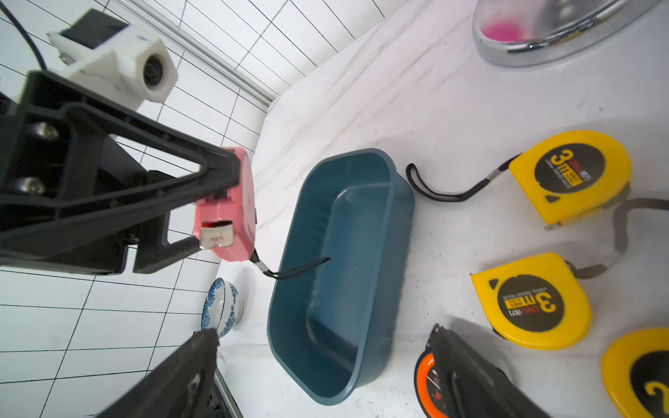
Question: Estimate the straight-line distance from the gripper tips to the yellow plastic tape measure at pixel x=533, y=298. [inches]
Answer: About 6.1in straight-line.

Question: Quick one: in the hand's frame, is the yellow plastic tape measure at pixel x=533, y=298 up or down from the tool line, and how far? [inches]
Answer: Move 1.3in down.

